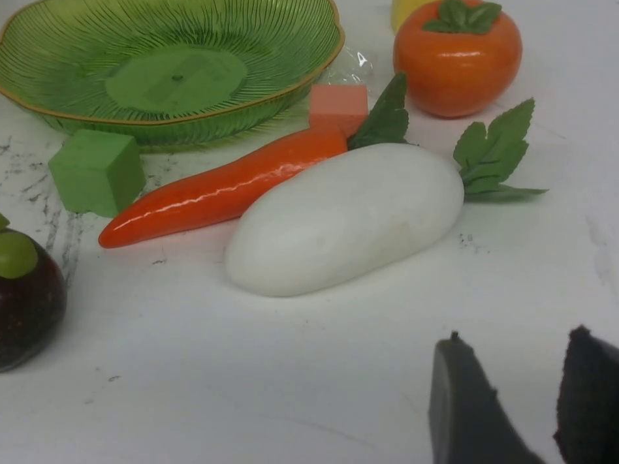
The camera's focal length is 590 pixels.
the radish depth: 10.9 in.
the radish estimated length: 5.0 in.
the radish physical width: 2.4 in.
